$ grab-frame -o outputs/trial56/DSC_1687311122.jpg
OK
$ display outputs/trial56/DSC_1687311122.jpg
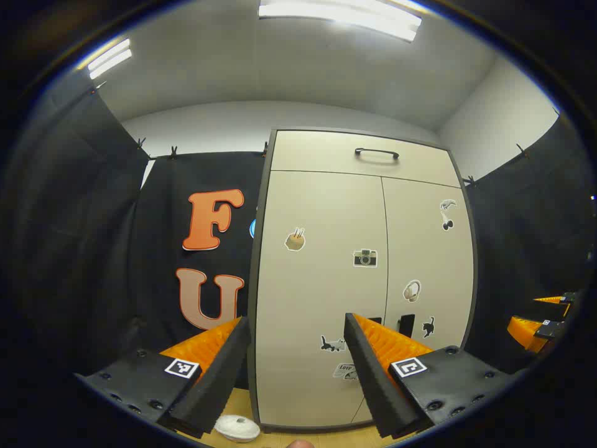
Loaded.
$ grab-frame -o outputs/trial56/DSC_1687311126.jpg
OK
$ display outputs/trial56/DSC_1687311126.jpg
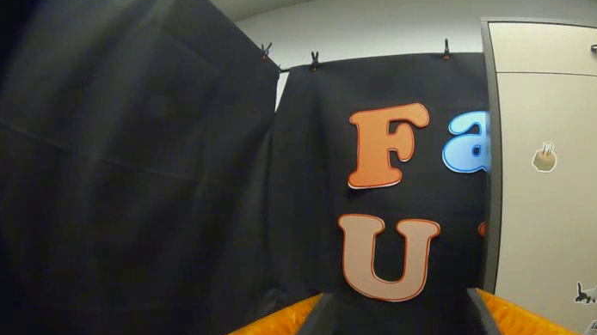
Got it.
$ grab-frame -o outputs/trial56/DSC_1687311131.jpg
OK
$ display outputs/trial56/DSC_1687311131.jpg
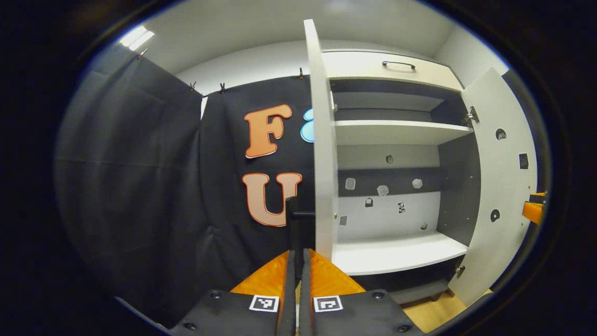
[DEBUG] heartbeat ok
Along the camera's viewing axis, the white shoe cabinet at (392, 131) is 0.38 m out.
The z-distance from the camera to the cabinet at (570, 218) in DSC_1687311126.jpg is 0.22 m.
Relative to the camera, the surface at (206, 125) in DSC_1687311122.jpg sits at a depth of 1.53 m.
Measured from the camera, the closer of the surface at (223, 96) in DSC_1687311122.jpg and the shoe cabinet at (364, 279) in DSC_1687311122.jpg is the shoe cabinet at (364, 279) in DSC_1687311122.jpg.
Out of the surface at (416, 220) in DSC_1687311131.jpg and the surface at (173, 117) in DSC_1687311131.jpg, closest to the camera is the surface at (416, 220) in DSC_1687311131.jpg.
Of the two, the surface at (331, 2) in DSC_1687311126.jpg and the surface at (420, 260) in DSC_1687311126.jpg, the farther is the surface at (331, 2) in DSC_1687311126.jpg.
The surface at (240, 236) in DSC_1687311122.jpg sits 0.82 m from the camera.
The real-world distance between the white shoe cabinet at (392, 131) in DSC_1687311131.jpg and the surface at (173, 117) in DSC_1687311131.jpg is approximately 0.99 m.
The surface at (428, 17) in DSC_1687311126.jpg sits 1.44 m from the camera.
